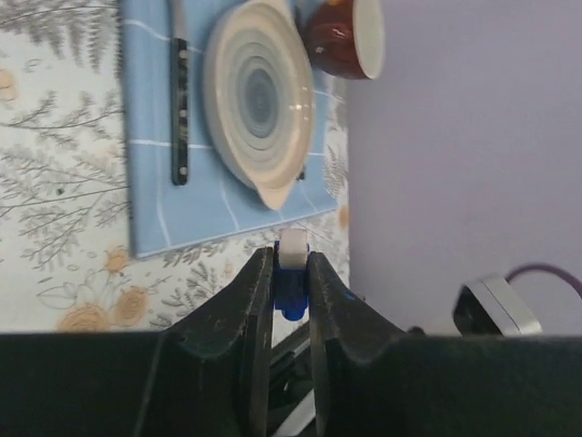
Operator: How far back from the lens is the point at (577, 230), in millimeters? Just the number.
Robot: 589
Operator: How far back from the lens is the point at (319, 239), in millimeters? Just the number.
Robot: 604
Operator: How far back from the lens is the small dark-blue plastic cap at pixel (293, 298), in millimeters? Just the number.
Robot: 146
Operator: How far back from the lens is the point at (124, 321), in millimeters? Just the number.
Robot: 311
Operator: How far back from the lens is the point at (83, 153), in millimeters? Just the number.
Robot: 275
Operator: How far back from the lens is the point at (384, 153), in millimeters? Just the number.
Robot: 703
